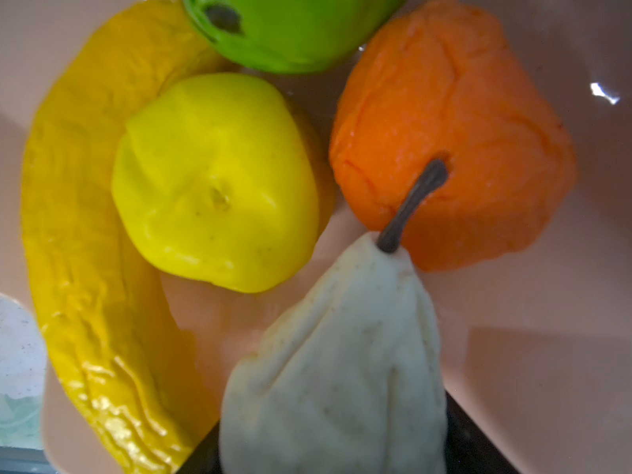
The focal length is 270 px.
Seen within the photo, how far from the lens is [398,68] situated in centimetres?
6.6

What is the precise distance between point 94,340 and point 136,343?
1.1cm

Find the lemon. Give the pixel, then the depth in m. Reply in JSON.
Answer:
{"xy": [216, 179], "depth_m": 0.075}

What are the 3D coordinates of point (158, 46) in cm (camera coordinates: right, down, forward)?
(-4.6, -5.2, 8.3)

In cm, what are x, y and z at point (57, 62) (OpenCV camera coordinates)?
(-8.7, -5.5, 9.8)

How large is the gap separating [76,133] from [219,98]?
4.6cm

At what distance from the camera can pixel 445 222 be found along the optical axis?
0.242 ft

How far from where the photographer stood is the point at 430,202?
7.1cm

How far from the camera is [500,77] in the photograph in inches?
2.48

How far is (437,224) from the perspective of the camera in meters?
0.075

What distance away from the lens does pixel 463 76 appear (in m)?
0.062

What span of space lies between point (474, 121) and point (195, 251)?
0.263 ft

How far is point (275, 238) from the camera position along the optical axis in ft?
0.252

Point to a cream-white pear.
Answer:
[334, 360]

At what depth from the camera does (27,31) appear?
9.6cm

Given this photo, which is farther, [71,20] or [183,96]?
[71,20]

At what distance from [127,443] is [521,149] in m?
0.139

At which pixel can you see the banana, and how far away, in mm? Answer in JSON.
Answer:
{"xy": [76, 245], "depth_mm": 85}

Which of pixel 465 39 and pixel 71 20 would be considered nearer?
pixel 465 39

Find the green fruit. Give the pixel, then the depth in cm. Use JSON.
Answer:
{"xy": [289, 32], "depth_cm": 6.4}
